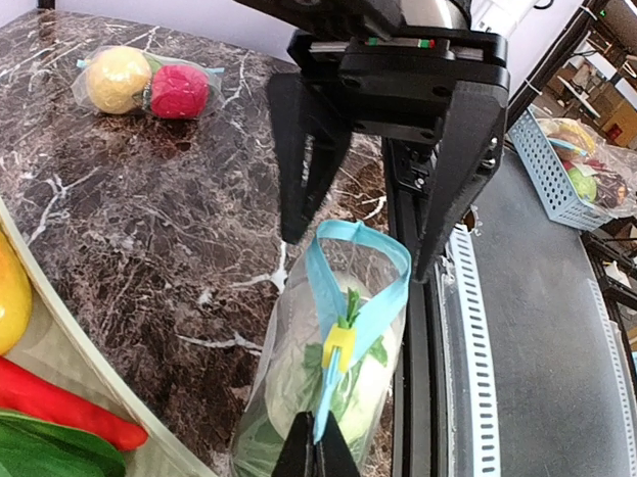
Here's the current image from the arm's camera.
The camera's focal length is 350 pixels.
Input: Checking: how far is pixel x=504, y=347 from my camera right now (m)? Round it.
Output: Pixel x=504, y=347 sits about 0.35 m away.
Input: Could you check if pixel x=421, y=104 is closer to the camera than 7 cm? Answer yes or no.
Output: No.
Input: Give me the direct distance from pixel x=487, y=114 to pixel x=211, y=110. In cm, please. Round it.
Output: It's about 36 cm.
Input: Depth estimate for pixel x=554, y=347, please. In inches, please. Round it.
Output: That's 15 in.
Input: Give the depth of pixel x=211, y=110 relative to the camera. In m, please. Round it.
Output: Roughly 0.40 m.
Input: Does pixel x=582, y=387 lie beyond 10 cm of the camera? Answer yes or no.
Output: Yes.
